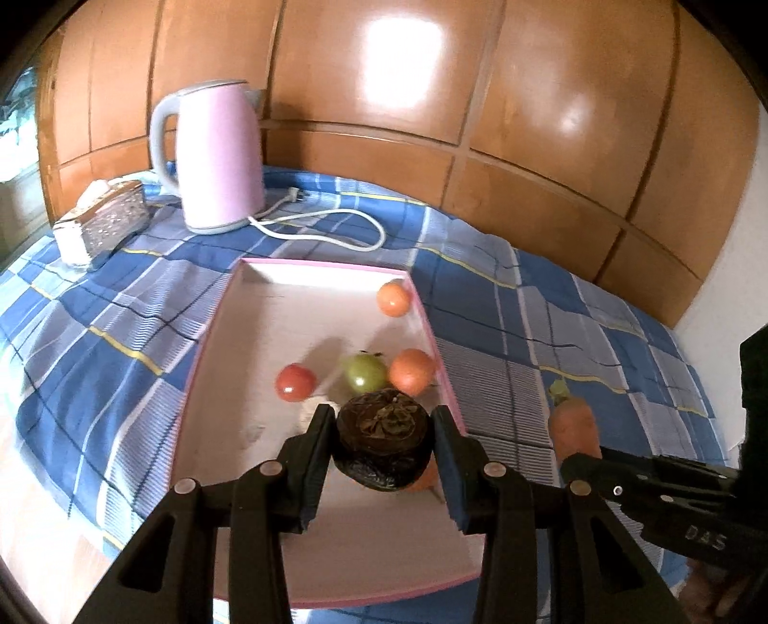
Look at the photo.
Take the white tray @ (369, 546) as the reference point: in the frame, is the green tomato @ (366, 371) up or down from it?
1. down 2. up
2
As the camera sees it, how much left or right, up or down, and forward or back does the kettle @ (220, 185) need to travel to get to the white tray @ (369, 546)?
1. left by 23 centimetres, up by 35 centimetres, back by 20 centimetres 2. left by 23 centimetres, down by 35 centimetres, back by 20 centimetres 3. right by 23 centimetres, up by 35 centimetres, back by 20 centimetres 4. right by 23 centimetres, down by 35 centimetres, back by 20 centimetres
4
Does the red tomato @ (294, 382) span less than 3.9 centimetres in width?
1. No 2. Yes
2
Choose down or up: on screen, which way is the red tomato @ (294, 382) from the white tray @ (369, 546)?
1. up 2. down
1
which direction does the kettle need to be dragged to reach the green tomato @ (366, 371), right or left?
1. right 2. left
1
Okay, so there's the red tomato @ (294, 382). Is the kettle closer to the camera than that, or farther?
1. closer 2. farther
2
